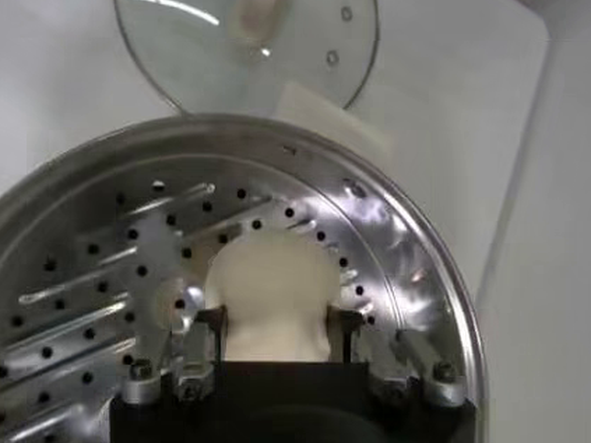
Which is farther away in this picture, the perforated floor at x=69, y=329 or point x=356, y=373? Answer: The perforated floor at x=69, y=329.
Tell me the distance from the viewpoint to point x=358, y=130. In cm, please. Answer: Approximately 28.3cm.
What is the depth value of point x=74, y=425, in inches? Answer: Approximately 10.0in.
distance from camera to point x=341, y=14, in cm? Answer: Approximately 52.0cm.
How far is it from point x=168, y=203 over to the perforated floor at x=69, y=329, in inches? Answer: Approximately 3.7in.
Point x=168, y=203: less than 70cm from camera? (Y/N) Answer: Y.
